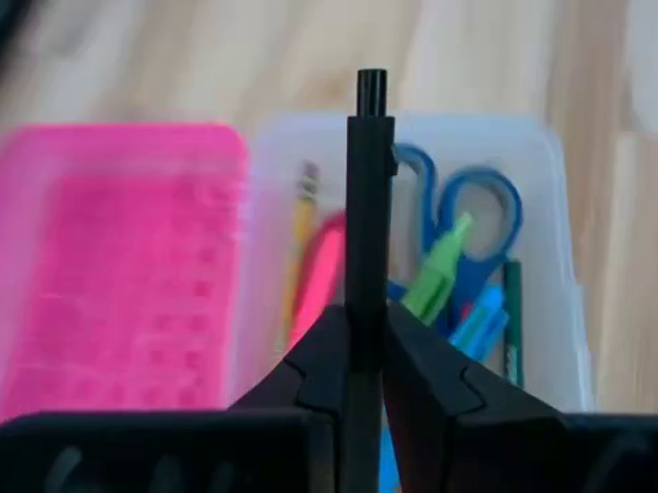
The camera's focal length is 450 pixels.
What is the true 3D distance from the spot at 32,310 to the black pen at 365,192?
They're about 203 mm apart.
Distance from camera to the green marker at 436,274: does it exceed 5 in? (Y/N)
Y.
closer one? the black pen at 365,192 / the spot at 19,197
It's the black pen at 365,192.
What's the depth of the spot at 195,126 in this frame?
209 mm, roughly.
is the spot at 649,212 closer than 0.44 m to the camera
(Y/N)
Y.
